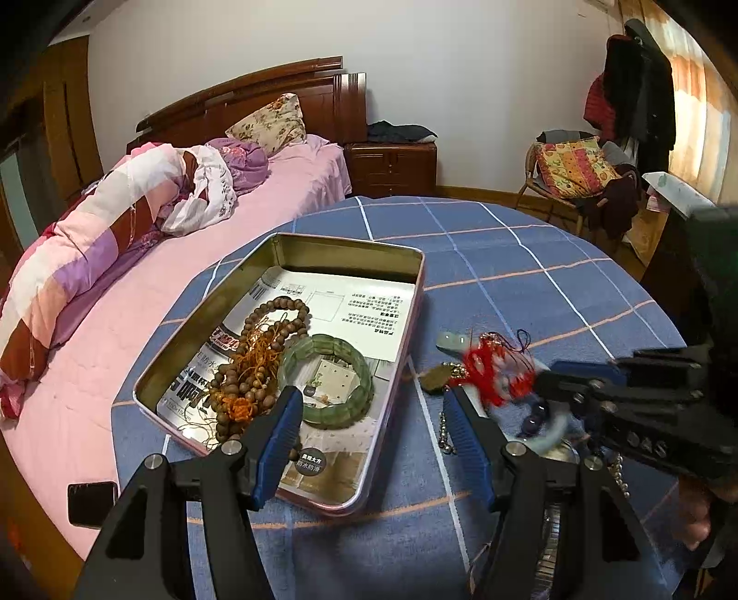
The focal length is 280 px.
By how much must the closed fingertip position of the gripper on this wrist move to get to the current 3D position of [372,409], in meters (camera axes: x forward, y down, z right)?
(0.043, 0.023, 0.001)

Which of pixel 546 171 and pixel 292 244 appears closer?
pixel 292 244

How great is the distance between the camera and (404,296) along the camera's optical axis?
24.3cm

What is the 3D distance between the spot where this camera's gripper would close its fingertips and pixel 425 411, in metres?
0.061

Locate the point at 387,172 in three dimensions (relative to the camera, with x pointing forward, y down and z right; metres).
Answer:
(1.482, -0.839, 0.090)

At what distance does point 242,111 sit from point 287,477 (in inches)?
78.50

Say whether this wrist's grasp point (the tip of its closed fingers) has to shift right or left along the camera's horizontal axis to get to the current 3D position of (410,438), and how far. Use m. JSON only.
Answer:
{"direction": "right", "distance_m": 0.024}

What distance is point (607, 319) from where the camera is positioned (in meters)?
0.216

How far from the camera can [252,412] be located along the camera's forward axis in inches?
5.78

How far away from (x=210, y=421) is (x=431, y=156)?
5.367 feet

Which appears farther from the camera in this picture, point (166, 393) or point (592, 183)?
point (592, 183)

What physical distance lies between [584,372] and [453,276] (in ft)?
0.532

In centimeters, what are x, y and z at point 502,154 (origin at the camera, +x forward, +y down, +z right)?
(165.5, -118.7, 95.1)

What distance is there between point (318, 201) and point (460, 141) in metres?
1.301

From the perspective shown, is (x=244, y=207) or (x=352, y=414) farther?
(x=244, y=207)

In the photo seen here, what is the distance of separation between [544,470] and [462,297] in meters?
0.203

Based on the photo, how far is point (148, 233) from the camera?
66.6cm

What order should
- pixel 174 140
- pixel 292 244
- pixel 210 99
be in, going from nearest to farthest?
pixel 292 244 < pixel 210 99 < pixel 174 140

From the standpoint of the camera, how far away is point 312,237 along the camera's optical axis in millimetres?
246

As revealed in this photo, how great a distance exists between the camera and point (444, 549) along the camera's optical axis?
0.358 ft

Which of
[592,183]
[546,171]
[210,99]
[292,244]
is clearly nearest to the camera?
[292,244]

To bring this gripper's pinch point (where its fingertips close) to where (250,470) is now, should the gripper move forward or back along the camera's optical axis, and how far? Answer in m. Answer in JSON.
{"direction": "back", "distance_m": 0.064}

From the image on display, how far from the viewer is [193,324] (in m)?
0.174

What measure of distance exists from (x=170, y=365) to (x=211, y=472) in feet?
0.441

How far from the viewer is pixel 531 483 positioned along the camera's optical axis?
0.186 ft

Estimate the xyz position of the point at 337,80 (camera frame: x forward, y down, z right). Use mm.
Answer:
(1239, -1417, -206)

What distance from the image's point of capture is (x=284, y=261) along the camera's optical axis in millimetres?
276
